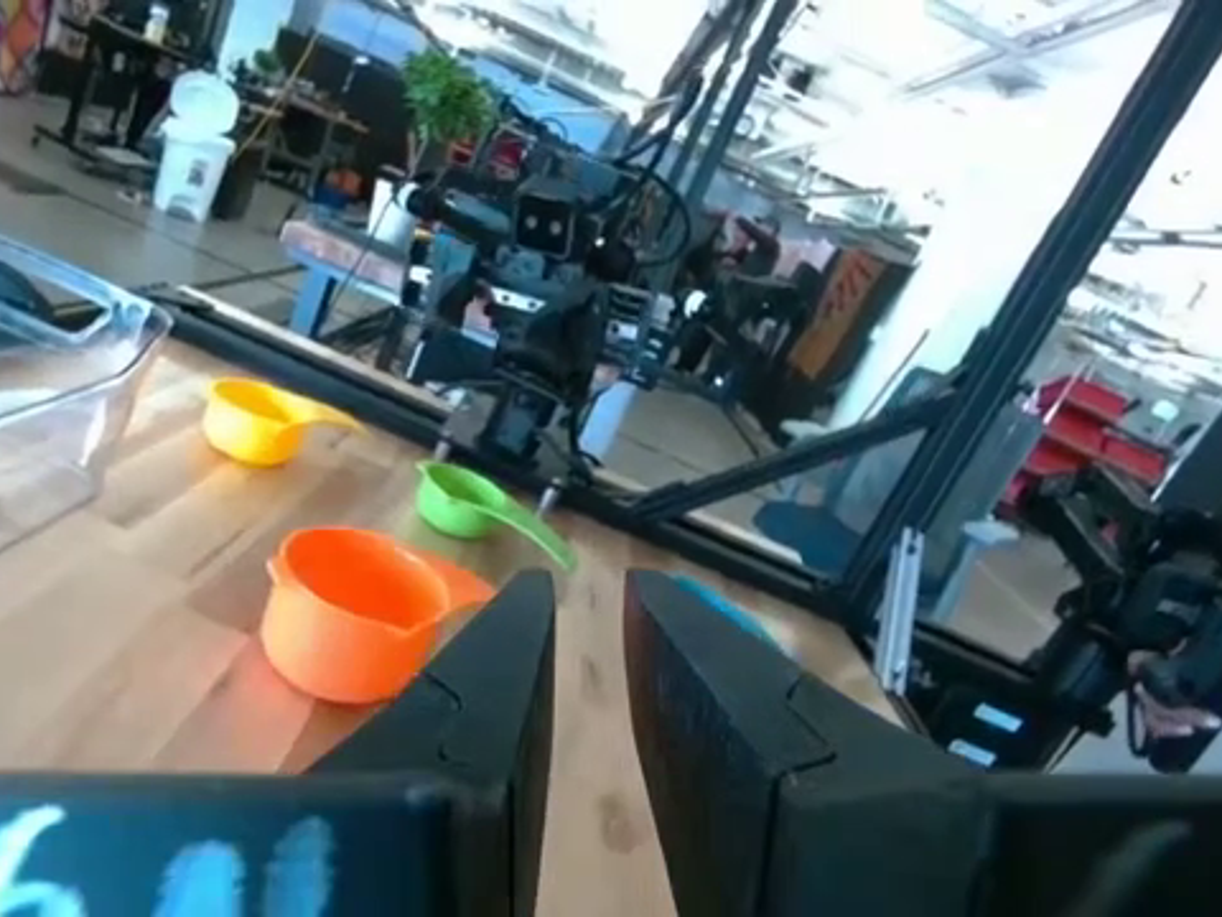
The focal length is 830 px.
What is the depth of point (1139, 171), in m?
0.659
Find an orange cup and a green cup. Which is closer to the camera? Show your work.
Orange cup: pixel (367, 640), depth ≈ 37.1 cm
Green cup: pixel (462, 505), depth ≈ 59.8 cm
Depths: 37.1 < 59.8
Answer: orange cup
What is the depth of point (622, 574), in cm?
68.0
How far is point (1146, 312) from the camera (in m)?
4.128
